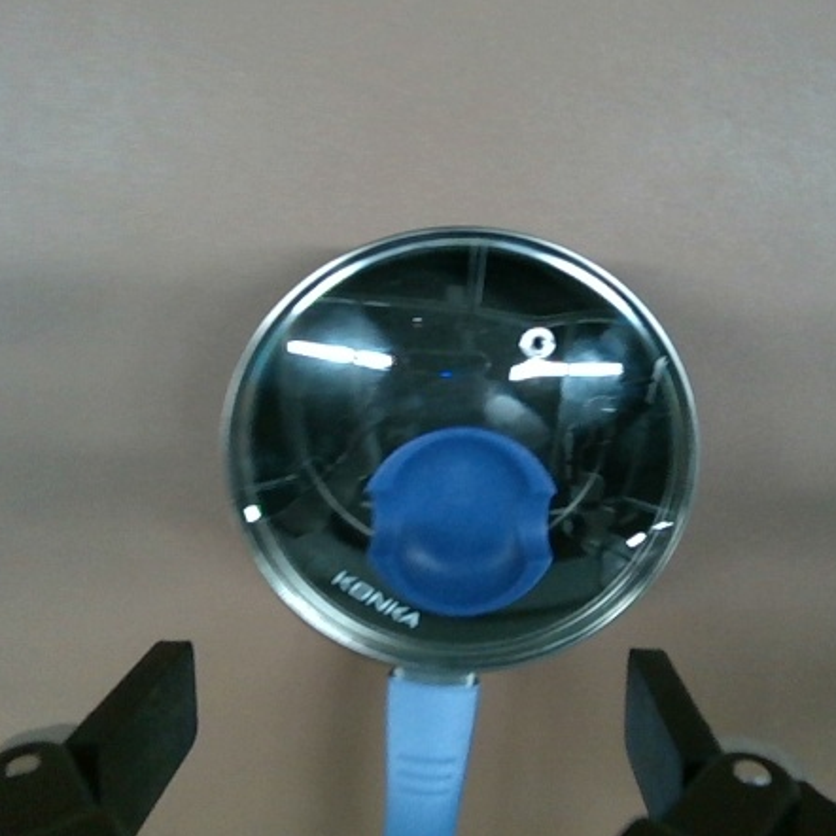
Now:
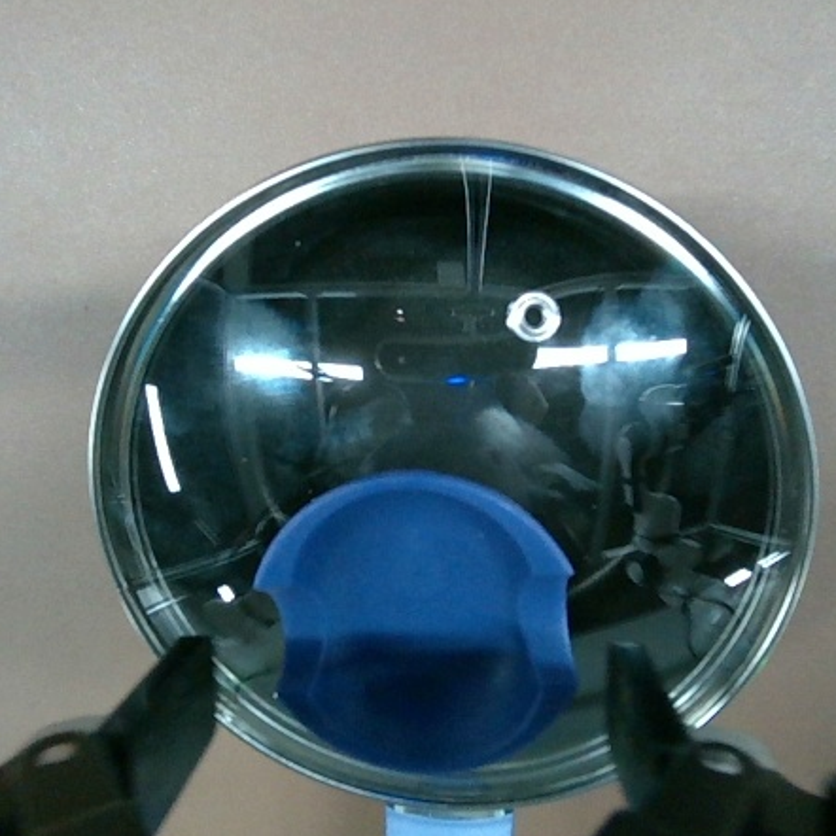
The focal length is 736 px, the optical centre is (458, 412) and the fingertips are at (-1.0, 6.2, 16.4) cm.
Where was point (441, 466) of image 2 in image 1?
[483, 426]
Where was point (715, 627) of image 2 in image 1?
[617, 570]
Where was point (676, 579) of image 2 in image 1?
[594, 535]
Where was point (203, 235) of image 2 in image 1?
[330, 271]
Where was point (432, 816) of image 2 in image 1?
[422, 682]
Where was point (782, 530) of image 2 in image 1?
[671, 504]
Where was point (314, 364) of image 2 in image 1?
[393, 357]
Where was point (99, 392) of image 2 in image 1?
[239, 363]
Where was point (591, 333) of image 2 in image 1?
[569, 356]
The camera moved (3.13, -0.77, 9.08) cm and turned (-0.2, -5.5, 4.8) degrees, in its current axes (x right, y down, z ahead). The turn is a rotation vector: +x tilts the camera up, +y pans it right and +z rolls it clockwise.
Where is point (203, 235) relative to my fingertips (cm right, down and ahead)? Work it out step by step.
Match in image 1: (330, 271)
Lens distortion: small
Corrected for the turn = (330, 271) rotated by (0.2, 5.5, -4.8) degrees = (390, 278)
Shift in x = 390 - 203 = 187 px
Pixels from centre = 390 - 458 = -68 px
Depth = (focal length * move right - pixels from centre * move ahead) / shift = (736 * 3.13 - (-68) * 9.08) / 187 = (2303.68 - (-617.44)) / 187 = 2921.12 / 187 = 15.6 cm
Right of the camera = (x - centre x) * depth / focal length = (203 - 458) * 15.6 / 736 = -5.4 cm
Down from the camera = (y - centre y) * depth / focal length = (235 - 412) * 15.6 / 736 = -3.8 cm
From the fingertips = (right, down, depth) - fingertips = (-5.4, -3.8, 15.6) - (-1.0, 6.2, 16.4) = (-4.4, -10.0, -0.8) cm
Between the fingers? no
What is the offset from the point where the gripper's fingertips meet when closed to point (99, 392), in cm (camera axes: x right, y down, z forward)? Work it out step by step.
Match in image 1: (239, 363)
Lens distortion: small
Corrected for the turn = (239, 363) rotated by (0.2, 5.5, -4.8) degrees = (311, 377)
Shift in x = 311 - 99 = 212 px
Pixels from centre = 311 - 458 = -147 px
Depth = (focal length * move right - pixels from centre * move ahead) / shift = (736 * 3.13 - (-147) * 9.08) / 212 = (2303.68 - (-1334.76)) / 212 = 3638.44 / 212 = 17.2 cm
Right of the camera = (x - centre x) * depth / focal length = (99 - 458) * 17.2 / 736 = -8.4 cm
Down from the camera = (y - centre y) * depth / focal length = (392 - 412) * 17.2 / 736 = -0.5 cm
From the fingertips = (right, down, depth) - fingertips = (-8.4, -0.5, 17.2) - (-1.0, 6.2, 16.4) = (-7.4, -6.7, 0.8) cm
Between the fingers? no
